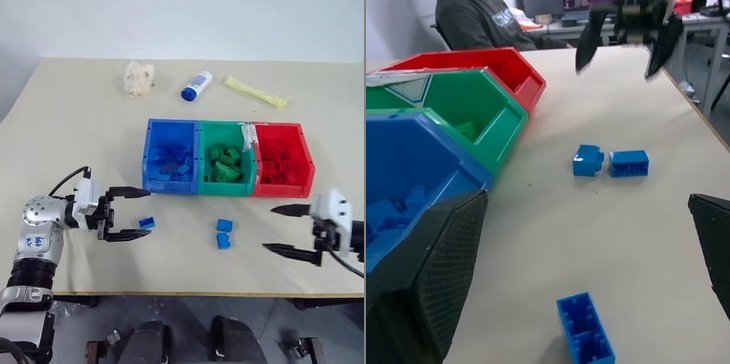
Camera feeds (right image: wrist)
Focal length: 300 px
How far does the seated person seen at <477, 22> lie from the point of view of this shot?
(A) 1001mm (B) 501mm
A

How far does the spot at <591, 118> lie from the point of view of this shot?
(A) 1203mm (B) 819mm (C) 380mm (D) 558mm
C

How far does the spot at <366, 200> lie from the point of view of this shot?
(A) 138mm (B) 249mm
B

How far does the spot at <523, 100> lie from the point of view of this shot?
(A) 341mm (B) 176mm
A

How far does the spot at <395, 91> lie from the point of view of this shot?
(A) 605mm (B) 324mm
B

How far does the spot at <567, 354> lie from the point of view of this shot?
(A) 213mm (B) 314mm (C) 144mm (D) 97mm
C

